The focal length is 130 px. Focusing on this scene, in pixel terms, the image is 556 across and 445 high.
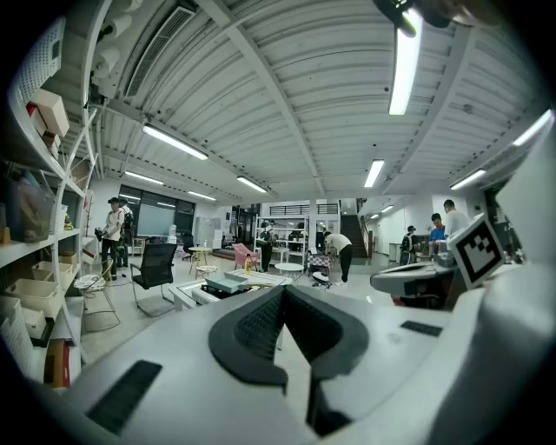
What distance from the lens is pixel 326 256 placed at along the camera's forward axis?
339.2 centimetres

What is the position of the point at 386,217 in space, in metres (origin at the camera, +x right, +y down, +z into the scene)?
(4.693, -0.190, 4.826)

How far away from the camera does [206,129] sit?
1.81 meters

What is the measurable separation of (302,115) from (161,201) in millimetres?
5677

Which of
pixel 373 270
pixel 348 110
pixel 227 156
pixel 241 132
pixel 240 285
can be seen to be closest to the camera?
pixel 240 285

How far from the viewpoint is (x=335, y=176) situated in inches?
131.00

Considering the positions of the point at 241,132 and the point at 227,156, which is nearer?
the point at 241,132

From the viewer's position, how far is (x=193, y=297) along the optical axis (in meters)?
0.55

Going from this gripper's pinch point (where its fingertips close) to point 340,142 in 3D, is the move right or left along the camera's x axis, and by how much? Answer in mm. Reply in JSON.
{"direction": "right", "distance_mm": 1113}

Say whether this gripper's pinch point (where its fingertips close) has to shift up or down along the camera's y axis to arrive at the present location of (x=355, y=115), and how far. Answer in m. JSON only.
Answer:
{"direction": "up", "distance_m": 1.581}

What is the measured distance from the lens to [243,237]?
517.3cm

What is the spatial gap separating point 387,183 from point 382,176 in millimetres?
408

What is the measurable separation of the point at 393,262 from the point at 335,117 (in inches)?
210.13

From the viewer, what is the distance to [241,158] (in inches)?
110.06

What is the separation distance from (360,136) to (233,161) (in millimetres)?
2732

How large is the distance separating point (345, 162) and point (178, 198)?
581.4 cm

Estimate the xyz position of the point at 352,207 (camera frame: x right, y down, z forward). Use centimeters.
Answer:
(296.8, -60.1, 491.1)

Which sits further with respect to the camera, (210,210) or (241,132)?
(210,210)

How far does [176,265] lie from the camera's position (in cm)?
338.7

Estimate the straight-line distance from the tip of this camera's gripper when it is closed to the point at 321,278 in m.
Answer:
3.29

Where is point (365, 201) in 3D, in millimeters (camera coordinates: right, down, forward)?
(3414, -829, 4630)

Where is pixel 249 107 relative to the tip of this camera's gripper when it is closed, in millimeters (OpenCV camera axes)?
(-421, -1666, 1360)

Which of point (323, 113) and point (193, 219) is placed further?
point (193, 219)

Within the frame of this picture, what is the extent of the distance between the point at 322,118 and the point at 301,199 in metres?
3.17

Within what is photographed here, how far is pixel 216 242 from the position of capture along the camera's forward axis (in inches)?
199.47

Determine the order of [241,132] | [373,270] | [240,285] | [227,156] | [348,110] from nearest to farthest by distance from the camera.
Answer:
[240,285]
[348,110]
[241,132]
[227,156]
[373,270]

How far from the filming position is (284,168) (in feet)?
10.40
